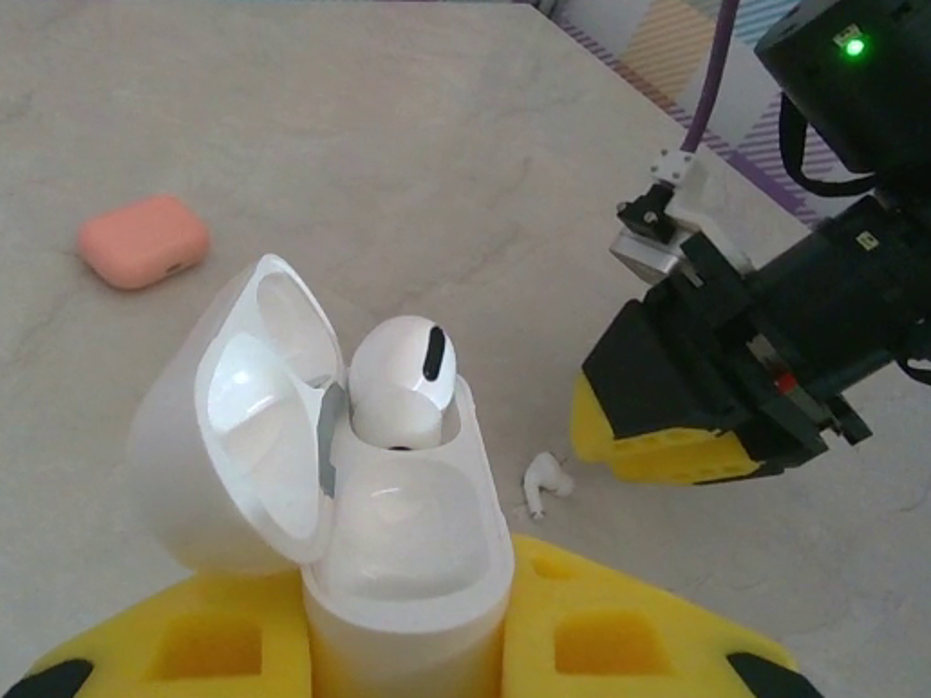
A person stands in front of the camera, facing it. Which of their hands, left or right, is nearer to the salmon-pink pebble-shaped case at x=145, y=239? -> right
If the robot shifts sideways to the camera's right, does it go away from or toward the salmon-pink pebble-shaped case at x=145, y=239? -> away from
